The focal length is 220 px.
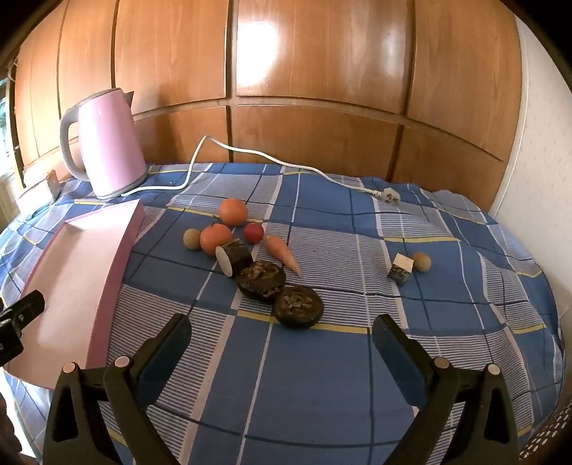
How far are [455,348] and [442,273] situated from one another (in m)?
0.119

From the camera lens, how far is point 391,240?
29.9cm

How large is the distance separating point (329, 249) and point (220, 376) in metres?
0.198

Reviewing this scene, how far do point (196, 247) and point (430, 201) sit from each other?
476 millimetres

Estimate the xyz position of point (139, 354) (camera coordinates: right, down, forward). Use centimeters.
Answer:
(-5.6, 4.1, 6.6)

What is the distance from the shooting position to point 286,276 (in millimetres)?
221

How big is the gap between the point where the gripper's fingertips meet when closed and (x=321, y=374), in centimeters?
7.9

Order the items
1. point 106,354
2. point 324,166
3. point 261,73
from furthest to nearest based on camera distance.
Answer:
point 324,166 > point 261,73 > point 106,354

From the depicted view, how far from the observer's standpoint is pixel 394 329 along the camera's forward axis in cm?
8.6

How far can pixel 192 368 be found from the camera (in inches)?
5.99

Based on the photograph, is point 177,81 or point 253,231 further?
point 177,81

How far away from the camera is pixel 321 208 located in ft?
1.155

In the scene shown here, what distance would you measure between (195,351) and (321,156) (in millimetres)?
458

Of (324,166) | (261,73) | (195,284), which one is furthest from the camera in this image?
(324,166)

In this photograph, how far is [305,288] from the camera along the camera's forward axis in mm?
203

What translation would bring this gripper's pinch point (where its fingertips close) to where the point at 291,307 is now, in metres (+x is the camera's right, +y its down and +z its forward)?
(0.008, 0.013, 0.054)

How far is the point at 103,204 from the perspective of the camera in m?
0.348

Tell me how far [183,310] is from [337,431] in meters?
0.176

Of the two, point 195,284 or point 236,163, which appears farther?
point 236,163

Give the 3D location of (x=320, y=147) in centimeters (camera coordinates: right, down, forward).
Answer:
(8.9, -23.0, 45.5)

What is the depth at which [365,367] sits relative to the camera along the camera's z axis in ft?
0.528

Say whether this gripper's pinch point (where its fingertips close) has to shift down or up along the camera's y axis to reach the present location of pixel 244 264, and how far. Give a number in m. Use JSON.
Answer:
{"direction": "up", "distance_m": 0.021}

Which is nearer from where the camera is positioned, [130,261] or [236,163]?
[130,261]

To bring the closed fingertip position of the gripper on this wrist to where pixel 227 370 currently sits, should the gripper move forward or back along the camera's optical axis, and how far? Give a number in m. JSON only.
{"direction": "forward", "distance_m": 0.026}

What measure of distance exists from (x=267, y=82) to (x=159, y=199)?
0.331 metres

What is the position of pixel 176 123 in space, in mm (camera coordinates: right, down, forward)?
(-268, -323, 448)

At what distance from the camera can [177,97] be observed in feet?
1.320
